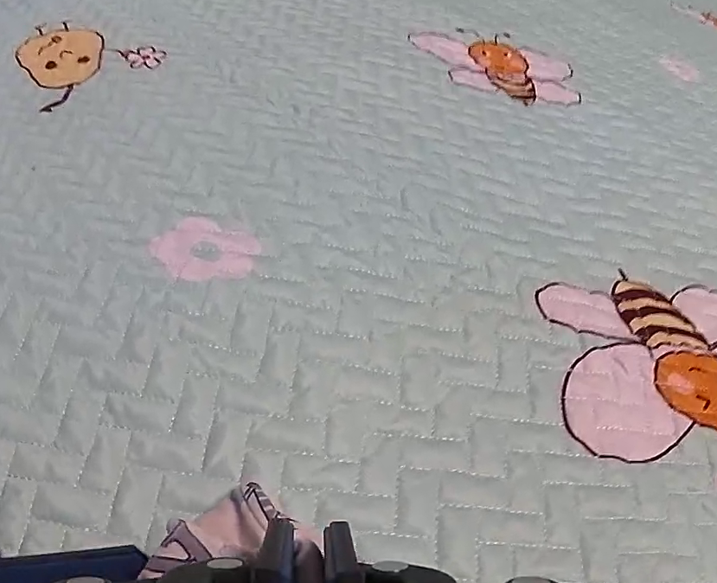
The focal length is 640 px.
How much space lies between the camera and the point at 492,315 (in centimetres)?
31.0

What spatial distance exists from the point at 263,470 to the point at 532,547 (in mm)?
108

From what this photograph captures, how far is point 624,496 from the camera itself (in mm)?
249

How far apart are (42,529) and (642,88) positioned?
0.585 metres

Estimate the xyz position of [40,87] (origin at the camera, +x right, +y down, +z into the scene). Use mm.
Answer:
(-219, -151, 401)

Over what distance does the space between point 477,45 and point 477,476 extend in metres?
0.414

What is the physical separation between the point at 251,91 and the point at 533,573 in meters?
0.344

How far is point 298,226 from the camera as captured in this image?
1.089ft

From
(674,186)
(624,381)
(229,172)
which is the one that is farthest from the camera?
(674,186)

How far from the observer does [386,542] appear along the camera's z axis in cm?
22.1

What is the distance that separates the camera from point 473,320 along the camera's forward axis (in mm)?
305

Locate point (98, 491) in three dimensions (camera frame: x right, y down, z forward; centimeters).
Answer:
(-9.7, 7.3, 21.7)

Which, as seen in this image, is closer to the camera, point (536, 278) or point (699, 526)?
point (699, 526)

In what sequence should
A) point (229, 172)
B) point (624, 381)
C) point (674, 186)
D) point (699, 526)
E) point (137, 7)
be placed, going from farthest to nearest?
point (137, 7) > point (674, 186) > point (229, 172) > point (624, 381) > point (699, 526)

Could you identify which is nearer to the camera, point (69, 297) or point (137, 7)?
point (69, 297)

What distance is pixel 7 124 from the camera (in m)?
0.369

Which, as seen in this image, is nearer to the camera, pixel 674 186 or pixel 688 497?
pixel 688 497

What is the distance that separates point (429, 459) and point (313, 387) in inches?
2.23

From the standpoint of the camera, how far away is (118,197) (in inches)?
13.03

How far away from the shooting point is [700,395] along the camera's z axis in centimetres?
29.6

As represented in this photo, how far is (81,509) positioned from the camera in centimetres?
21.1

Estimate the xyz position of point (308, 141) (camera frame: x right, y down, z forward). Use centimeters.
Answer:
(-3.0, -9.3, 38.8)

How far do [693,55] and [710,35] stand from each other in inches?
5.88
